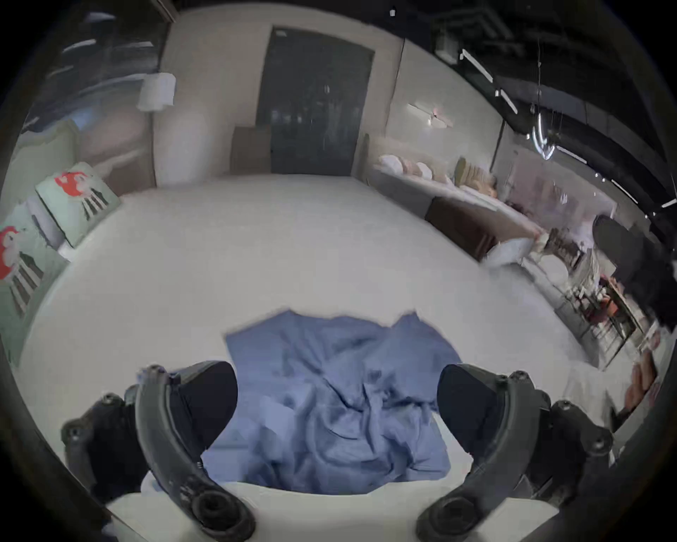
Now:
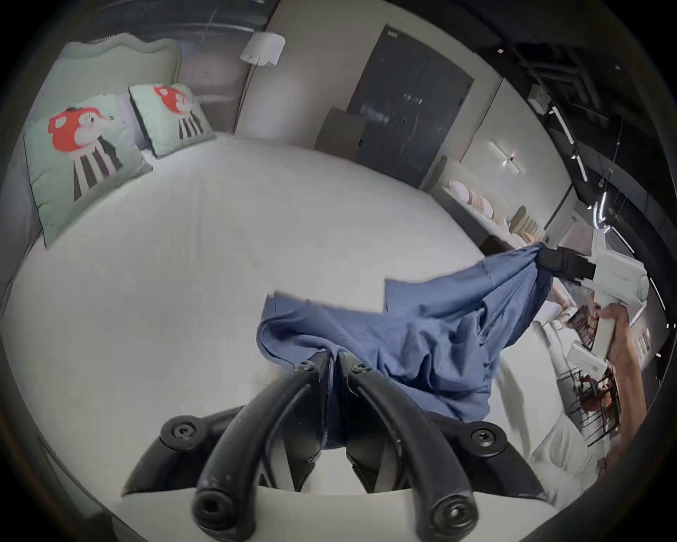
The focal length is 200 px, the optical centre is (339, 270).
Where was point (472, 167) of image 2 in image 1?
[398, 136]
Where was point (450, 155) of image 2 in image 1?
[371, 132]
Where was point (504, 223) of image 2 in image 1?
[447, 179]
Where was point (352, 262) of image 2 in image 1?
[228, 303]
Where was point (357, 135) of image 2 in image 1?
[267, 145]
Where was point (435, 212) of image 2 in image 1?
[358, 195]
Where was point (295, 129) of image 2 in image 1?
[211, 160]
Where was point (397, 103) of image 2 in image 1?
[304, 100]
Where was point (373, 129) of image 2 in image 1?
[287, 132]
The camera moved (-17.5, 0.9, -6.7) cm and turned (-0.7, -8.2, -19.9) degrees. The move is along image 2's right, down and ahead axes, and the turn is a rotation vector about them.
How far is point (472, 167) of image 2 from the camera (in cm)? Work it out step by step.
Same point in image 1: (398, 136)
Lens distortion: too large to triangulate
Depth by eye ~ 251.4 cm
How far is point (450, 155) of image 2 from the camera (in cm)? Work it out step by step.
Same point in image 1: (371, 132)
Lens distortion: too large to triangulate
Depth by eye ~ 243.7 cm
